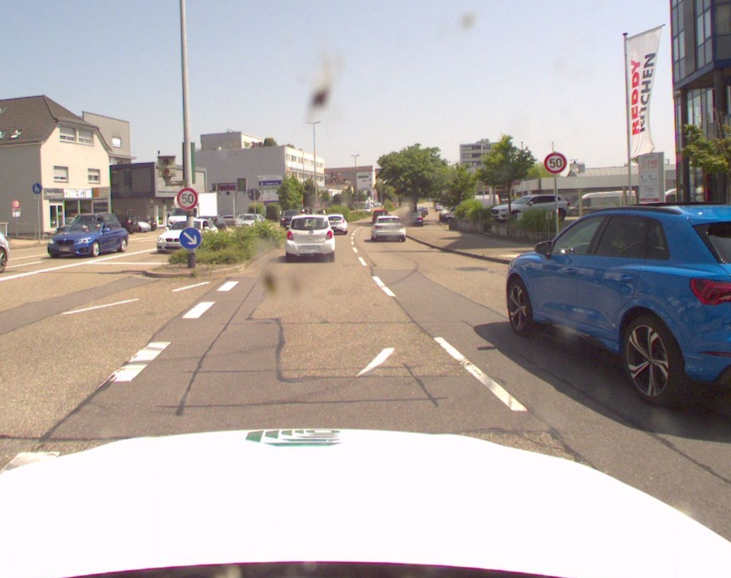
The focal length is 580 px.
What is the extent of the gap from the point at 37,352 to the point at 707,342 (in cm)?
629

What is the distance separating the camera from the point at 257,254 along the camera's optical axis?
1836 centimetres

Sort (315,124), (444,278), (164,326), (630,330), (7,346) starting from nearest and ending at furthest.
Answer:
(630,330)
(7,346)
(164,326)
(444,278)
(315,124)

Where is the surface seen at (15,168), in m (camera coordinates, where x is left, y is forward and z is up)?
(28.70, 42.96, 9.52)

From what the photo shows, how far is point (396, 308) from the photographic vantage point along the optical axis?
985cm

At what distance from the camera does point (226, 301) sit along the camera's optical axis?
10256mm

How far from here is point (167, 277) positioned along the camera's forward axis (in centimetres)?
1443

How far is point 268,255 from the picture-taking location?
2157 centimetres

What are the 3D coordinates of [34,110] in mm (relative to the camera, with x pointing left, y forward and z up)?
(28974, 45612, 15152)

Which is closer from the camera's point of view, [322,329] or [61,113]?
[322,329]

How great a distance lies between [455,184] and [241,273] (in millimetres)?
33710

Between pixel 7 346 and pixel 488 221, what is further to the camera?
pixel 488 221

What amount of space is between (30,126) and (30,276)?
37.8 metres

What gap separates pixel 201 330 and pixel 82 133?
48.8 m

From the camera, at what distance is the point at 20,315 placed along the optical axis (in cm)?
857

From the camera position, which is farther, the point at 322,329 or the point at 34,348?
the point at 322,329

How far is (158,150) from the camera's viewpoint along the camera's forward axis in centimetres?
1427

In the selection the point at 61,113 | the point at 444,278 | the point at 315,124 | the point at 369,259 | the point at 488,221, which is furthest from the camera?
the point at 315,124

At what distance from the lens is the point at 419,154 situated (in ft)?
214

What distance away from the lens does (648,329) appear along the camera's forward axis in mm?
5050

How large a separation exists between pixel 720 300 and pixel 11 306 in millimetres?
9915

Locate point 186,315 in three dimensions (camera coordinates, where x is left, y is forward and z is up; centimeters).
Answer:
(280, 878, -41)

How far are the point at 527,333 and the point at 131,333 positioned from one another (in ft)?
16.4
